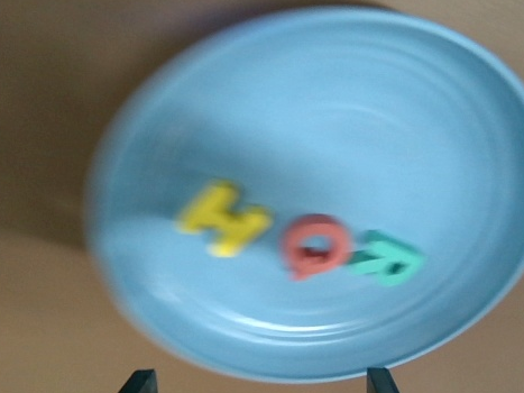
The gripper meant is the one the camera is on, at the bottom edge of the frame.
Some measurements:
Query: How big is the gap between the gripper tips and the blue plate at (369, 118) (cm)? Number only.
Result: 11.2
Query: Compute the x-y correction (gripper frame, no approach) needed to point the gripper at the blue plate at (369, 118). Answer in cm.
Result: right 4.4 / up 10.0
